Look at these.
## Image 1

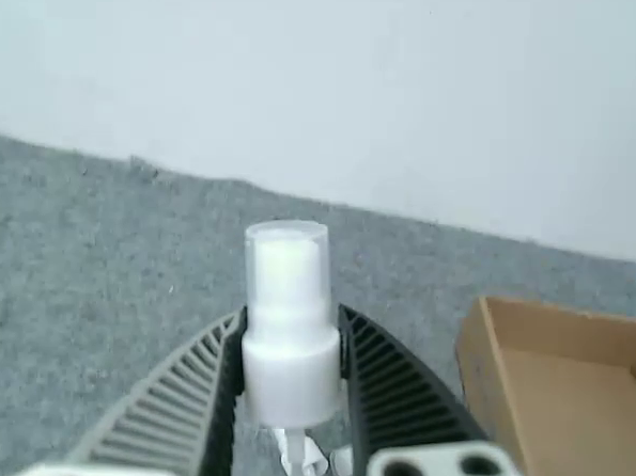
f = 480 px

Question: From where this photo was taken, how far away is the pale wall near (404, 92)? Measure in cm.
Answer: About 43.3 cm

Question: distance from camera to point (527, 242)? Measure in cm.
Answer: About 52.1 cm

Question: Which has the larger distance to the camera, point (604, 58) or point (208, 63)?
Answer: Point (208, 63)

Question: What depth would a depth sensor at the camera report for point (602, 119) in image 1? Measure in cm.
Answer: About 42.0 cm

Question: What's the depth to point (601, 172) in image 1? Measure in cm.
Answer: About 45.4 cm

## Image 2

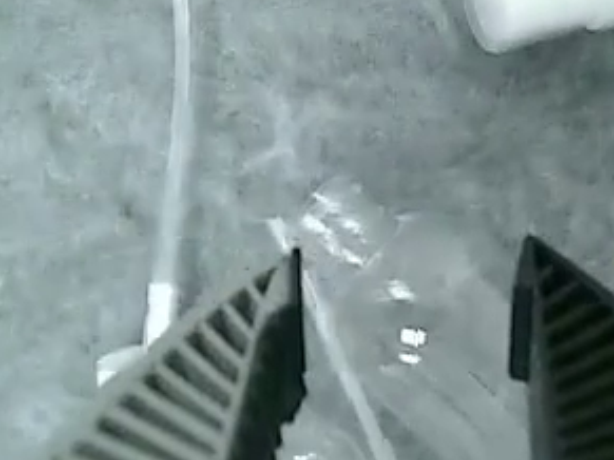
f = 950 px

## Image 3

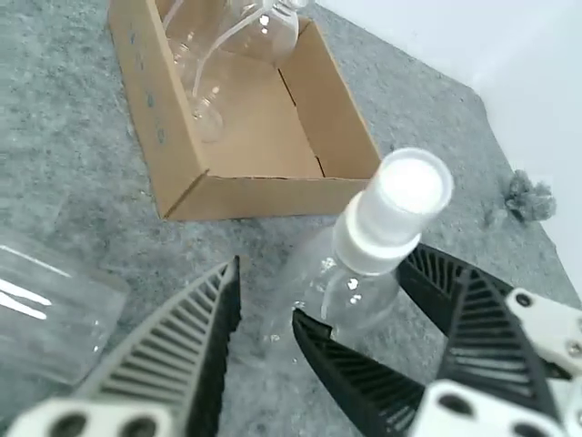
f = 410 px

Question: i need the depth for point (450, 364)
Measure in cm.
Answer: About 8.7 cm

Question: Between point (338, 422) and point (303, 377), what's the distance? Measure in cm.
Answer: About 3.7 cm

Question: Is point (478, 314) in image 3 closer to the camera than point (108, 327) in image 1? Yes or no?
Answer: Yes

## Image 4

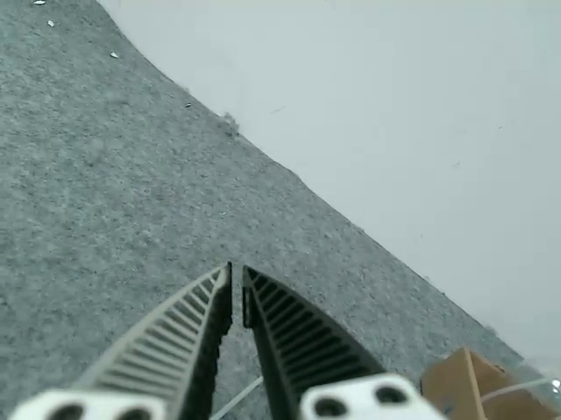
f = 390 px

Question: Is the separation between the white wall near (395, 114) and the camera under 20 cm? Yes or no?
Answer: No

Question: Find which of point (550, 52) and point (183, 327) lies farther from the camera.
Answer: Point (550, 52)

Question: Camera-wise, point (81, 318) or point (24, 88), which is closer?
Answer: Point (81, 318)

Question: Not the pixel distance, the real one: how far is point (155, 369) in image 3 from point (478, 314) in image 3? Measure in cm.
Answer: About 7.7 cm

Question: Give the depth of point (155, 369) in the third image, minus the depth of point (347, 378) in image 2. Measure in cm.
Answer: -12.8 cm

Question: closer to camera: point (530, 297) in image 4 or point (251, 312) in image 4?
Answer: Point (251, 312) in image 4

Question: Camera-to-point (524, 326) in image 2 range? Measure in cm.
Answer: About 12.1 cm

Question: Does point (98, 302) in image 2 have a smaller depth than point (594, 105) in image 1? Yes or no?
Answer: Yes

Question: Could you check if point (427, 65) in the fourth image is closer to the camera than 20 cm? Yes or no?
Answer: No

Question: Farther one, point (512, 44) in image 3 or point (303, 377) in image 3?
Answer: Point (512, 44) in image 3

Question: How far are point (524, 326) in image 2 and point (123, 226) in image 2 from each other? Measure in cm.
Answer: About 11.8 cm

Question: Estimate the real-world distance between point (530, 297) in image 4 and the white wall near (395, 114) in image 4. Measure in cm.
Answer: About 26.1 cm

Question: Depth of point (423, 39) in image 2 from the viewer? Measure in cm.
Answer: About 20.6 cm

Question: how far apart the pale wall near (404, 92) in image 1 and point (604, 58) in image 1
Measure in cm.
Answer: About 15.8 cm

